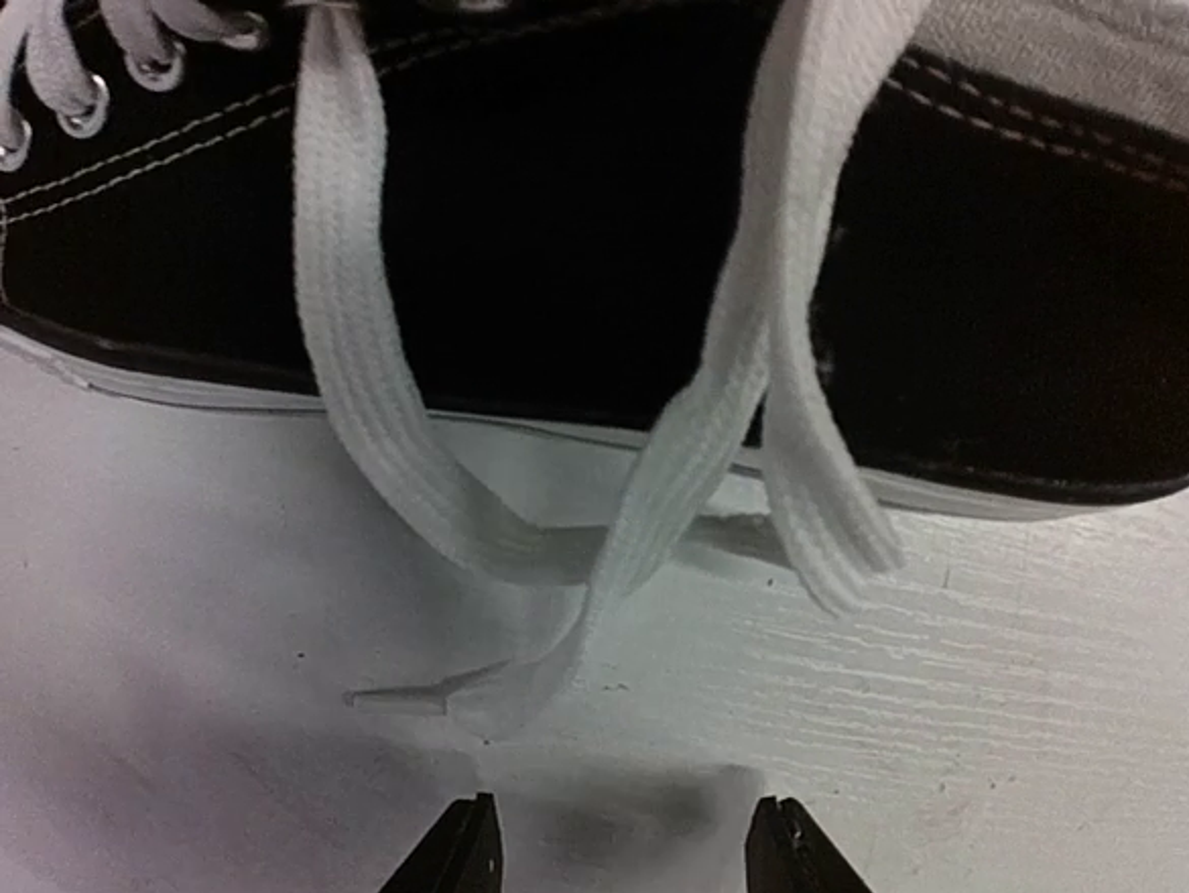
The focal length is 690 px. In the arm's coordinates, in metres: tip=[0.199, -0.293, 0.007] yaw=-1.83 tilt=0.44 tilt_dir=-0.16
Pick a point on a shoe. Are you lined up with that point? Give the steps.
Shoe: at (1000, 293)
Spot straight below the gripper: (637, 801)
Offset right in the image: about 0.038 m
Offset up in the image: about 0.069 m
Image right, in the arm's axes = (cos(yaw), sin(yaw)) = (cos(-1.83), sin(-1.83)) = (-0.256, -0.967)
Image up, in the arm's axes = (-sin(yaw), cos(yaw)) = (0.967, -0.256)
Move = offset right * image right + offset up * image up = 0.038 * (-0.256, -0.967) + 0.069 * (0.967, -0.256) = (0.057, -0.054) m
Goal = tip + move = (0.199, -0.293) + (0.057, -0.054) = (0.256, -0.347) m
Distance to move = sqrt(0.057^2 + (-0.054)^2) = 0.079 m
Lined up (within 0.02 m)? 0.079 >= 0.02, so no
